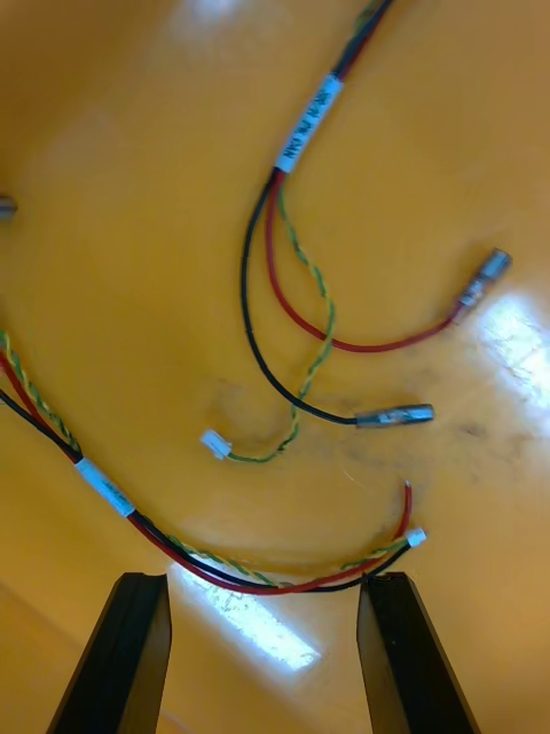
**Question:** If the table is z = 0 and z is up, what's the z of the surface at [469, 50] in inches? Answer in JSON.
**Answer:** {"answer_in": 0.0}

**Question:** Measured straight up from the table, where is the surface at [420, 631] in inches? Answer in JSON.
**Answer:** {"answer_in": 2.3}

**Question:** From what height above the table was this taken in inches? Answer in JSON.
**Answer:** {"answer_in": 4.9}

